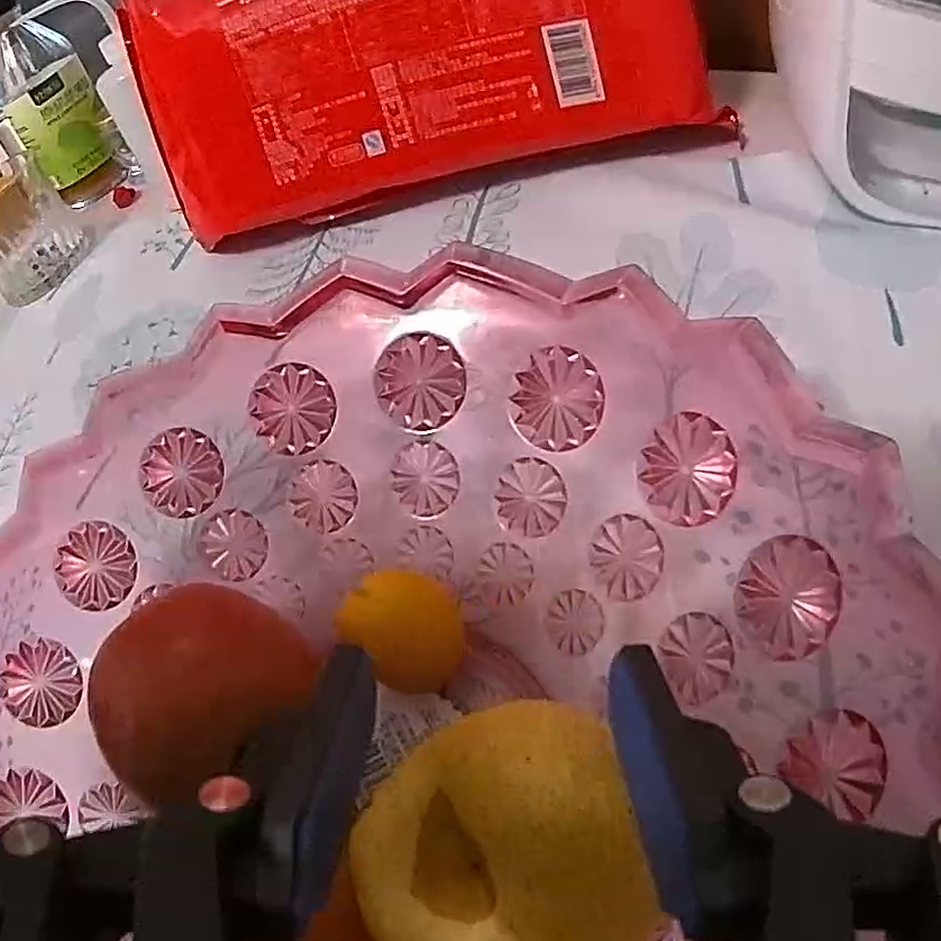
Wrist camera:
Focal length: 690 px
Moving the red apple at (198, 688) over to the small orange at (405, 627) requires a horizontal shift in the frame to the right.
In this photo, the way the brown hollow at (451, 867) must go, left or right, to reach the red apple at (198, 688) is left.
Pushing the small orange at (405, 627) to the brown hollow at (451, 867) moves it, in depth from the camera, closer
